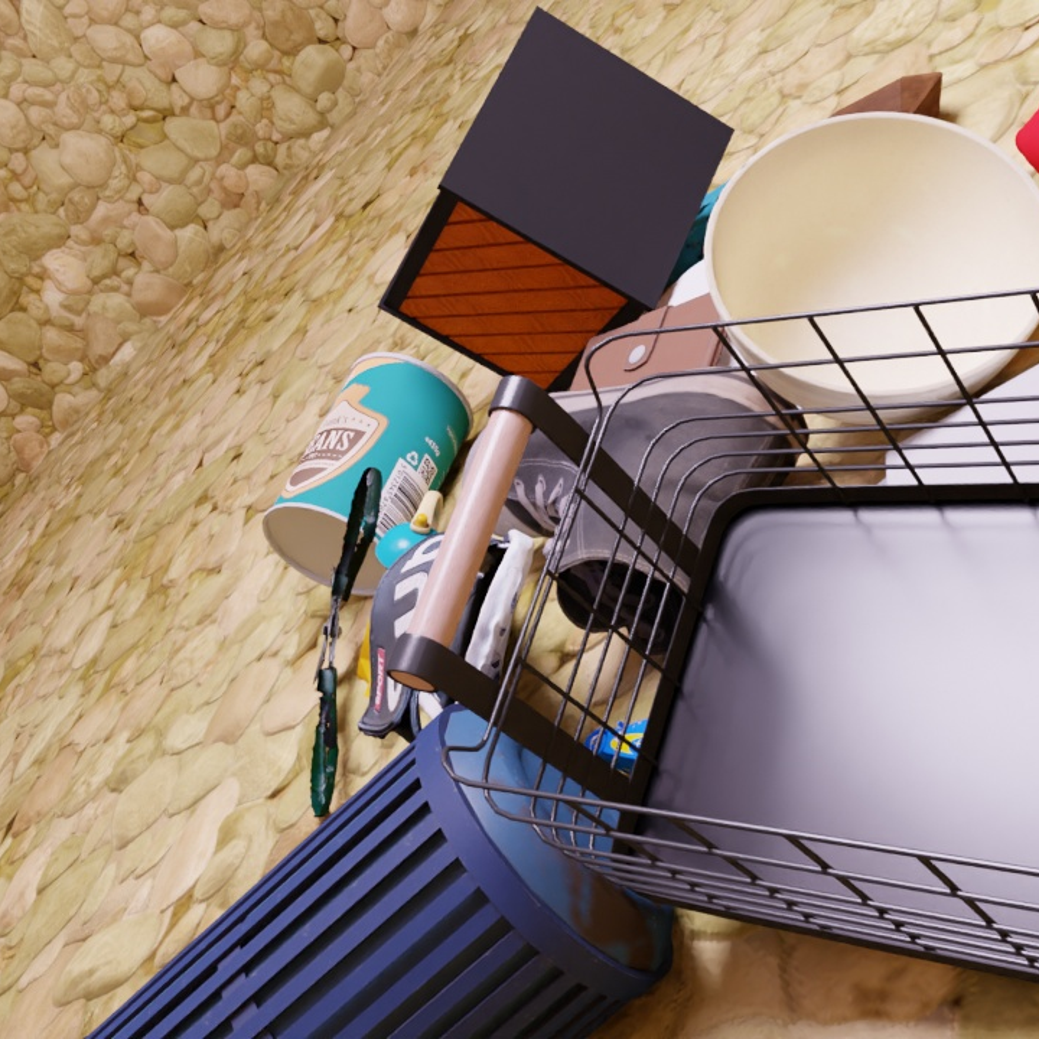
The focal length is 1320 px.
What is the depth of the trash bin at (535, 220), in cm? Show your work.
Edge pixels: (645, 73), (486, 367)
Real span across the view ≈ 21.4 cm
Apparent span = √((645 − 486)² + (367 − 73)²) = 334 px
Distance = focal length × real span ÷ apparent span = 1320 × 21.4 ÷ 334 = 84.6 cm
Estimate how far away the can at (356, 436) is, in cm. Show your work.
Edge pixels: (431, 365), (306, 577)
Real span across the view ≈ 17.5 cm
Apparent span = √((431 − 306)² + (577 − 365)²) = 246 px
Distance = focal length × real span ÷ apparent span = 1320 × 17.5 ÷ 246 = 93.9 cm
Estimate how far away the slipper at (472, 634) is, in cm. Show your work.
Edge pixels: (443, 533), (383, 737)
Real span across the view ≈ 10.4 cm
Apparent span = √((443 − 383)² + (737 − 533)²) = 213 px
Distance = focal length × real span ÷ apparent span = 1320 × 10.4 ÷ 213 = 64.5 cm
